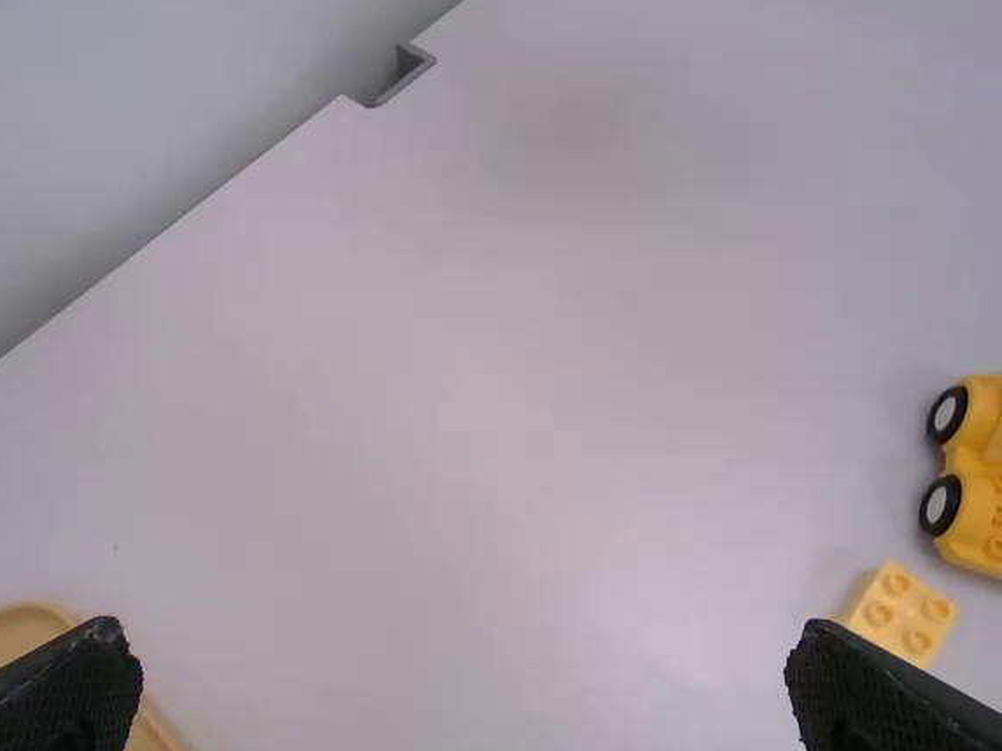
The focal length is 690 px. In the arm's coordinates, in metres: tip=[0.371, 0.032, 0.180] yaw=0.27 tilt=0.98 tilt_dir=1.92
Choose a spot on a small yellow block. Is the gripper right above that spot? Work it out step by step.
Small yellow block: pixel (899, 613)
Going straight down, the gripper lands at: (524, 748)
Error right in the picture ≈ 0.156 m
Error up in the picture ≈ 0.045 m
Picture right, in the arm's axes = (cos(yaw), sin(yaw)) = (cos(0.27), sin(0.27)) = (0.964, 0.267)
Picture up, in the arm's axes = (-sin(yaw), cos(yaw)) = (-0.267, 0.964)
Move = error right * picture right + error up * picture up = 0.156 * (0.964, 0.267) + 0.045 * (-0.267, 0.964) = (0.138, 0.085) m
Target = tip + move = (0.371, 0.032) + (0.138, 0.085) = (0.509, 0.117) m
Distance to move = sqrt(0.138^2 + 0.085^2) = 0.162 m
Lined up (within 0.02 m)? 0.162 >= 0.02, so no
